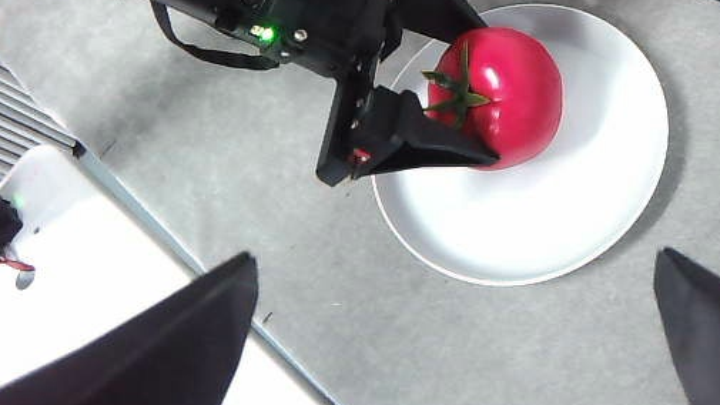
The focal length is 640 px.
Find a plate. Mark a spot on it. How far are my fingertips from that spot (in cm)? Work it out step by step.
Where the fingertips would meet: pixel (461, 270), depth ≈ 12.3 cm
Plate: pixel (525, 224), depth ≈ 37.8 cm
Forward = object depth - fingertip depth = 37.8 - 12.3 = 25.5 cm
Right of the fingertips ≈ 4.0 cm
Down from the fingertips ≈ 3.4 cm
Distance = √(forward² + right² + down²) = √(25.5² + 4.0² + 3.4²) = 26.0 cm
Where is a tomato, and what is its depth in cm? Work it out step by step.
Pixel: (494, 81)
Edge pixels: (451, 43), (548, 145)
Size in the image = √((548 - 451)² + (145 - 43)²) = 141 px
True size ≈ 7.6 cm
Distance from the camera = focal length · true size / size in the image = 640 · 7.6 / 141 = 34.5 cm
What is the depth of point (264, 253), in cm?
43.4
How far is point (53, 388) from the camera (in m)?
0.08
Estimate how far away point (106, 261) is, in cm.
47.3
